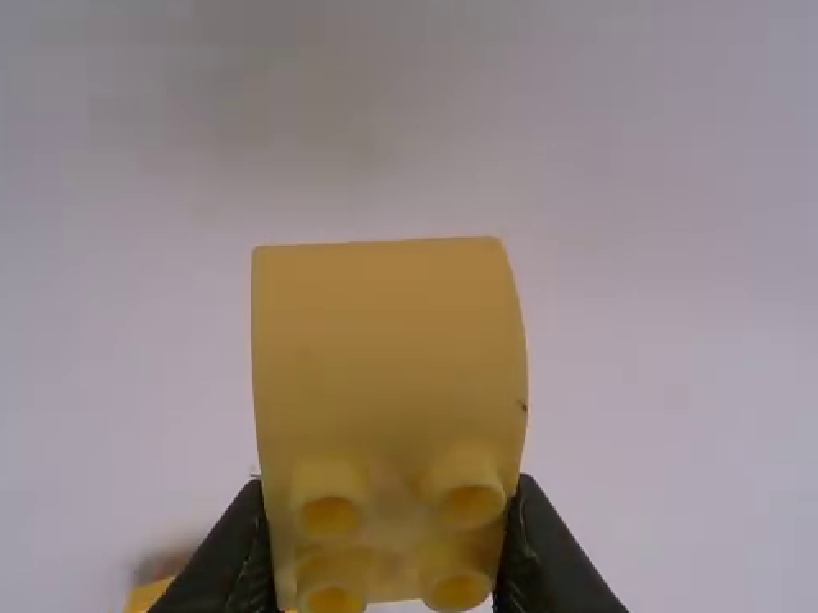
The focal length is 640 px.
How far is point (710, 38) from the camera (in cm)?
13.9
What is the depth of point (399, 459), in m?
0.079
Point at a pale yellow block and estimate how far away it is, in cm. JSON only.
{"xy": [387, 345], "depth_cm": 8.0}
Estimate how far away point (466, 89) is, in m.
0.139
